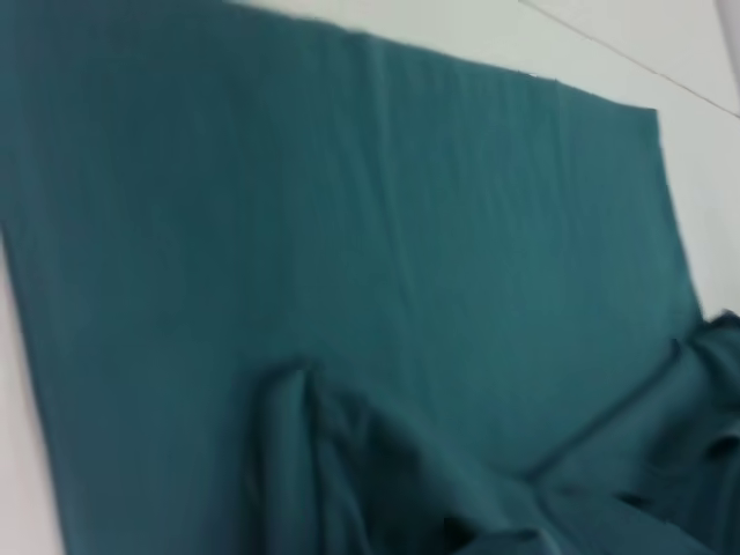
Question: Depth reading at the point at [362, 393]?
a. 24in
b. 12in
Answer: b

Question: What is the depth separation between the point at [30, 294] and the point at [334, 135], the farther of the two?
a. 4in
b. 2in
Answer: a

Question: Measure the straight-line distance from the point at [675, 443] to the point at [362, 393].
a. 11in
b. 22in
Answer: a

Question: How much distance separates the camera from the point at [415, 44]?
a. 16in
b. 7in
c. 11in
d. 23in
Answer: a

